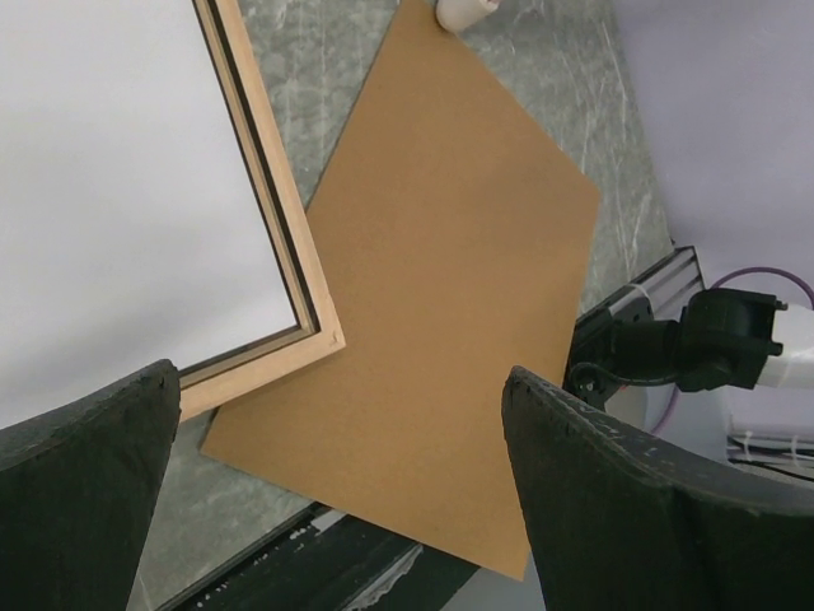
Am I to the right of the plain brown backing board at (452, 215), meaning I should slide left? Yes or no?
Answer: No
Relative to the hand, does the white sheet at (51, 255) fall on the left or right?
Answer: Left
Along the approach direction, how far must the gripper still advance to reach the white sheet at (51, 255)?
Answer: 4.3 in
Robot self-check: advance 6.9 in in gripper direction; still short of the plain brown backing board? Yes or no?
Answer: Yes
